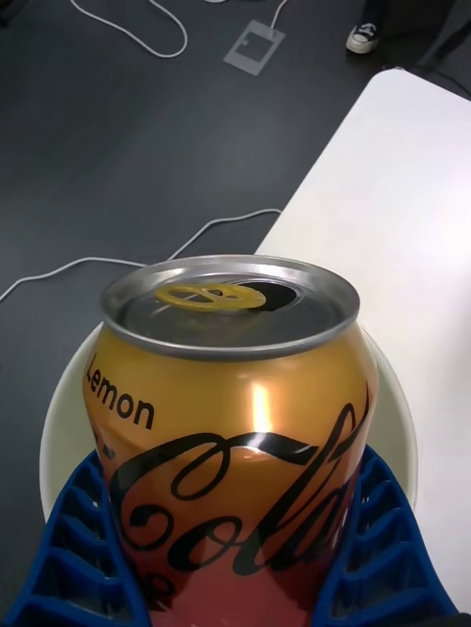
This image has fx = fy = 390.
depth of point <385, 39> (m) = 1.59
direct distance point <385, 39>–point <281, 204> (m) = 0.89
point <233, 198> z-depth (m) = 1.42
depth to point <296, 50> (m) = 1.57
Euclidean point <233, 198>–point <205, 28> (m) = 0.81
